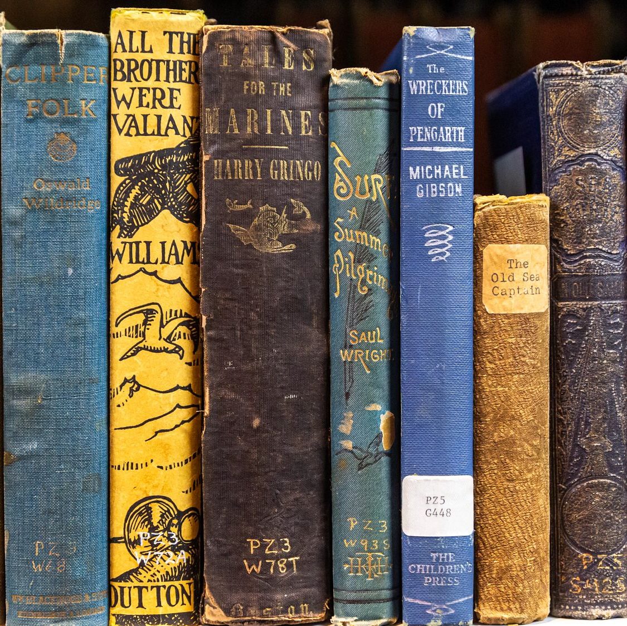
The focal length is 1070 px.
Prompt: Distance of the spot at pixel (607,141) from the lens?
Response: 13.6 inches

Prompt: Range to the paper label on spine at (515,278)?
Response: 13.4 inches

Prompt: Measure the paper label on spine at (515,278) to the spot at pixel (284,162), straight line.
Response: 3.2 inches

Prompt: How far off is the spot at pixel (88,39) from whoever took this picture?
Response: 13.2 inches

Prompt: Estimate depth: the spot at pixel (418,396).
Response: 13.3 inches

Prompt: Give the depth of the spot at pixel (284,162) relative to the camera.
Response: 13.4 inches

